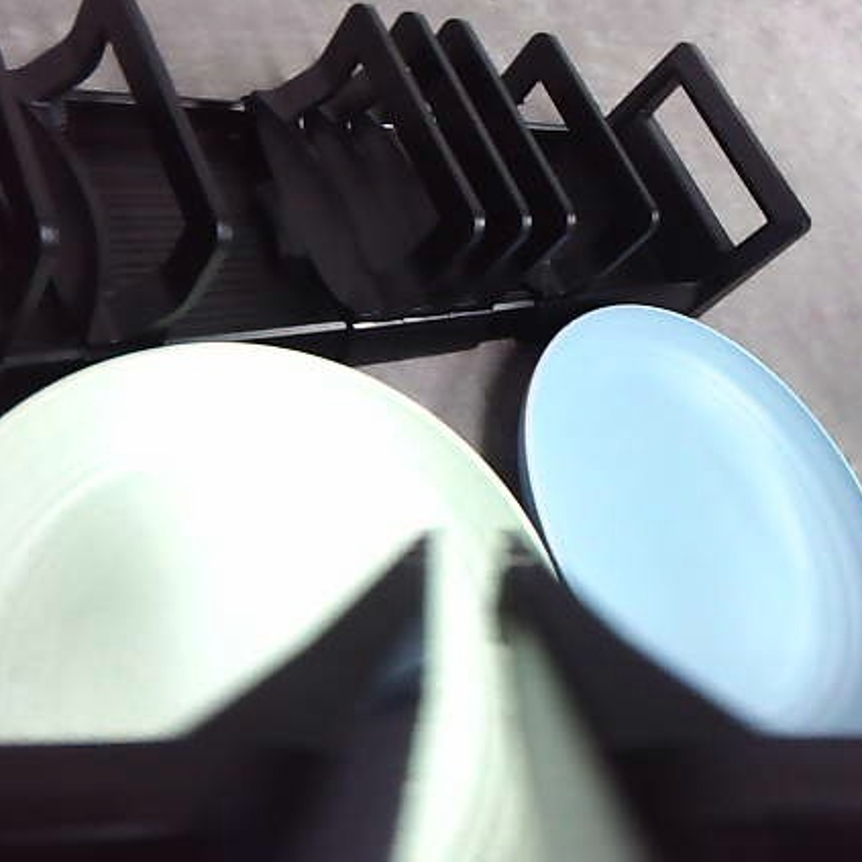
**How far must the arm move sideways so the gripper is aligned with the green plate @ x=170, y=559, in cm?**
left by 8.9 cm

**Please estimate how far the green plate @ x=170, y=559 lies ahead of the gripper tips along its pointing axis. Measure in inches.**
5.0 in

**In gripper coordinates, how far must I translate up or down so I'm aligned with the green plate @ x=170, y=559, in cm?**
down by 7.8 cm

